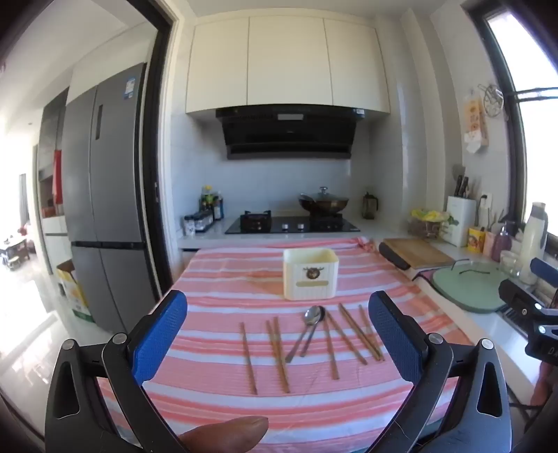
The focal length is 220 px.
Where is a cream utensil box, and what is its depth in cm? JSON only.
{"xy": [309, 269], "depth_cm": 60.3}
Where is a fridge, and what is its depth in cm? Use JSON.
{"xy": [101, 186], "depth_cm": 93.8}
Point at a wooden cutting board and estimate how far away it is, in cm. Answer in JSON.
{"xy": [417, 252], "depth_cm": 75.0}
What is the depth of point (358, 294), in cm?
64.2
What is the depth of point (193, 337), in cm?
46.0
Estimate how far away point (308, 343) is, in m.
0.449
